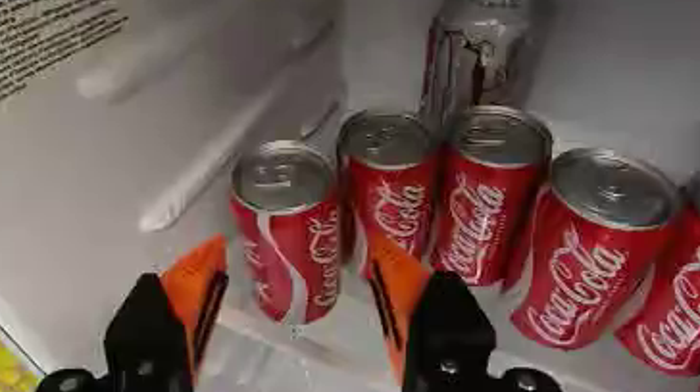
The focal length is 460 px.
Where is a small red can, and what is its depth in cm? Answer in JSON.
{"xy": [593, 237], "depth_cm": 20.0}
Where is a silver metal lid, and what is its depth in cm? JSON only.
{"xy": [618, 193], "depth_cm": 20.6}
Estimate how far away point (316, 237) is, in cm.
23.2
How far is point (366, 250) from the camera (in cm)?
27.6
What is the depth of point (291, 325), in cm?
27.9
